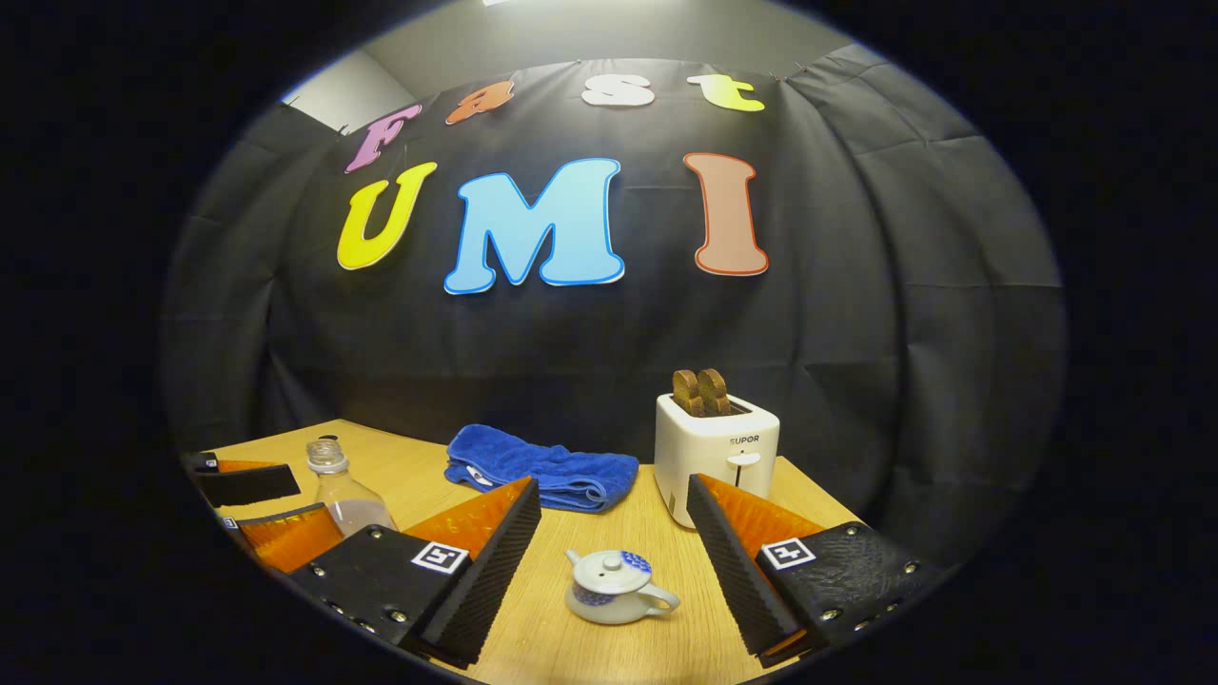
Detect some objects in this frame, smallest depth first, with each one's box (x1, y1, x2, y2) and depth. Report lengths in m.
- white toaster: [654, 394, 779, 528]; 0.285 m
- blue towel: [444, 424, 638, 512]; 0.451 m
- blue letter M: [444, 158, 624, 295]; 0.496 m
- brown letter I: [684, 153, 768, 276]; 0.515 m

